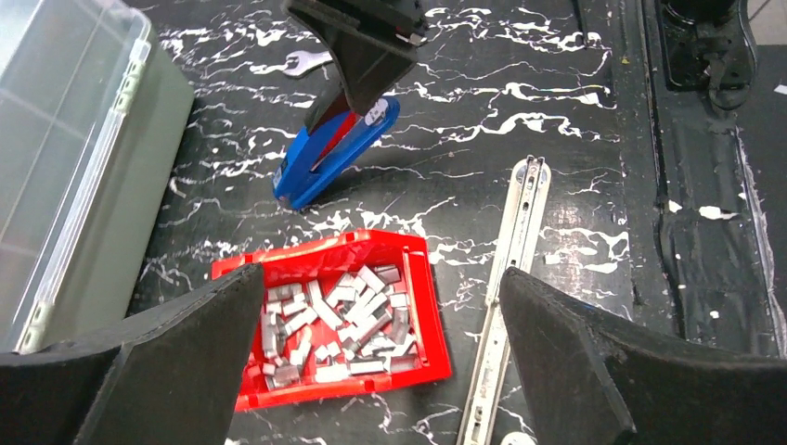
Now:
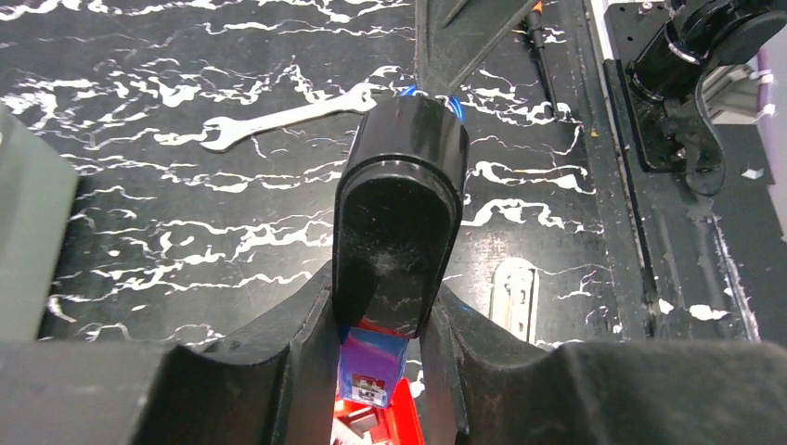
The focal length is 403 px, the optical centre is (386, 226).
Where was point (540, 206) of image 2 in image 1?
[561, 118]
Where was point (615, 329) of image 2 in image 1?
[620, 221]
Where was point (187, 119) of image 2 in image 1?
[274, 54]
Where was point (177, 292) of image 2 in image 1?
[257, 178]
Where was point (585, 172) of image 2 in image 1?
[608, 91]
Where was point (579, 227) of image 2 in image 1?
[596, 136]
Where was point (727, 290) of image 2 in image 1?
[741, 194]
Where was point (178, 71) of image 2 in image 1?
[270, 19]
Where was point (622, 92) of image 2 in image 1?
[656, 20]
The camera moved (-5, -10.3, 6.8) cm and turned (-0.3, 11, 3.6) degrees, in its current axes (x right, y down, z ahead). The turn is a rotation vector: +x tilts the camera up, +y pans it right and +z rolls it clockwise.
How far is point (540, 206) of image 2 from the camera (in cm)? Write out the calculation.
Same point in image 1: (561, 118)
Lens distortion: small
Corrected for the turn = (561, 118) rotated by (0.3, -11, -3.6) degrees = (469, 114)
Shift in y = 114 - 206 = -92 px
Pixels from centre = 114 - 226 = -112 px
Depth = (focal length * move down - pixels from centre * move ahead) / shift = (403 * (-10.3) - (-112) * 6.8) / (-92) = (-4150.9 - (-761.6)) / (-92) = -3389.3 / (-92) = 36.8 cm
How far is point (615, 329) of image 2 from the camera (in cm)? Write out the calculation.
Same point in image 1: (620, 221)
Lens distortion: small
Corrected for the turn = (620, 221) rotated by (0.3, -11, -3.6) degrees = (525, 208)
Shift in y = 208 - 329 = -121 px
Pixels from centre = 208 - 226 = -18 px
Depth = (focal length * move down - pixels from centre * move ahead) / shift = (403 * (-10.3) - (-18) * 6.8) / (-121) = (-4150.9 - (-122.4)) / (-121) = -4028.5 / (-121) = 33.3 cm
